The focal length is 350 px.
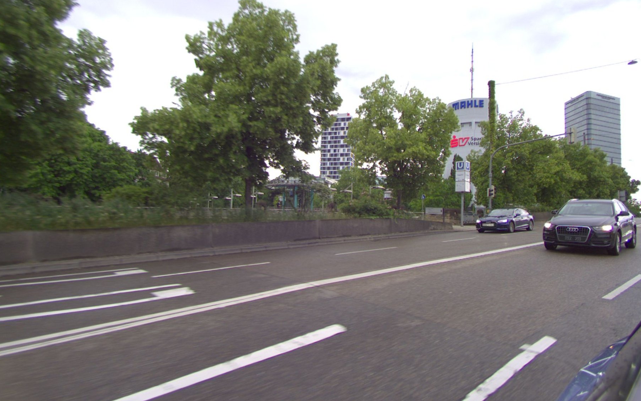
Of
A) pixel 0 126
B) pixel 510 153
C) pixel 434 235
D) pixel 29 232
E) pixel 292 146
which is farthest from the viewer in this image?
pixel 510 153

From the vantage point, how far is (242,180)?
15.2m

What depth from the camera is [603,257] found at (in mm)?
9486

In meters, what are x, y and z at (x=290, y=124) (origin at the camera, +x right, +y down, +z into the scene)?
(-1.11, -2.67, 12.93)

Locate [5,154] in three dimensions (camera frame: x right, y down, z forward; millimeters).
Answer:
(-9816, -1387, 10627)

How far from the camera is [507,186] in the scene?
3069 centimetres

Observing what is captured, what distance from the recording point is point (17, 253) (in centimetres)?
900

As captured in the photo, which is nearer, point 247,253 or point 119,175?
point 247,253

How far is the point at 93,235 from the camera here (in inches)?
399

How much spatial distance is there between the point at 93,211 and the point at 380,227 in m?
12.6

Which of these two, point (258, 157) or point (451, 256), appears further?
point (258, 157)

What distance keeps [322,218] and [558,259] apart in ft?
29.2

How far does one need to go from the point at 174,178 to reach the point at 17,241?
15.4ft

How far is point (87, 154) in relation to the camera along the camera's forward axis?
195ft

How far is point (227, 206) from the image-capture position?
13527 millimetres

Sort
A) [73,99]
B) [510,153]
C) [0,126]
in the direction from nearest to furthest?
[73,99]
[0,126]
[510,153]

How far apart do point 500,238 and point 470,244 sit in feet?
11.5

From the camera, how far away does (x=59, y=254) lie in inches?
376

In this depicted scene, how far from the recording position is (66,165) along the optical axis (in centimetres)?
5720

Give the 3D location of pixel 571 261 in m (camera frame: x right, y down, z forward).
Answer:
(6.03, 1.41, 8.75)

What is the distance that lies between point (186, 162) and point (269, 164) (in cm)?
372

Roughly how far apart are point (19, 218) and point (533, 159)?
32.9 metres

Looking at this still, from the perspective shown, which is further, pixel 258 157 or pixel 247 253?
pixel 258 157
